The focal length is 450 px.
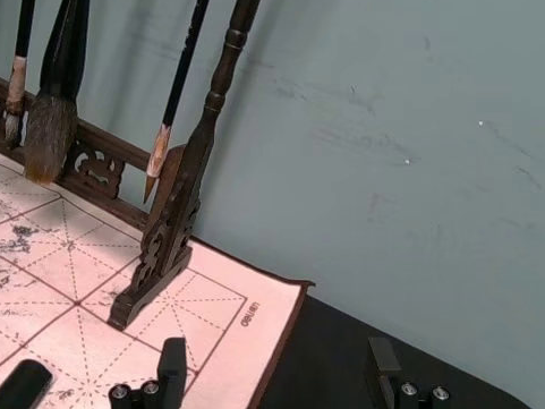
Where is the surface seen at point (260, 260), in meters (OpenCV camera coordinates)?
(-0.013, 0.055, 0.445)

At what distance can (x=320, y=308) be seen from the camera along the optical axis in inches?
16.26

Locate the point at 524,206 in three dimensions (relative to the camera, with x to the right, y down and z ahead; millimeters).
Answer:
(208, 2, 374)

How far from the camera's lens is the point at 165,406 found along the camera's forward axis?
130 millimetres

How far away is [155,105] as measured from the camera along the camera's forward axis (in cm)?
42.1

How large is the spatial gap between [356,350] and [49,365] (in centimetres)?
23.9

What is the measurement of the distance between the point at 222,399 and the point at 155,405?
6.74 inches

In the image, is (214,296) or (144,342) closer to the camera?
(144,342)

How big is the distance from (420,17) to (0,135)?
34.0cm

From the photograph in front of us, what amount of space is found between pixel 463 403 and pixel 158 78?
1.287ft

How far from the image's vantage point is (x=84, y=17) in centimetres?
27.6

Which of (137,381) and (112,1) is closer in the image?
(137,381)

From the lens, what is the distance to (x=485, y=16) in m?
0.337

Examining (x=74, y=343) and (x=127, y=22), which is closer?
(x=74, y=343)

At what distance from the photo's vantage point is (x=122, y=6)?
395 mm

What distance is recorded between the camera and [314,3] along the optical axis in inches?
14.20

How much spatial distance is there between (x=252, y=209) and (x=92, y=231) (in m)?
0.147

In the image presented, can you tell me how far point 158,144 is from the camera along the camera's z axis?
0.291 m

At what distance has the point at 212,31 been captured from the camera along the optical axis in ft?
1.268

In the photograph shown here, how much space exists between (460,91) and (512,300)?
19.2 centimetres

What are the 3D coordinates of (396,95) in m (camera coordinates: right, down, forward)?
(0.101, -0.089, 0.369)
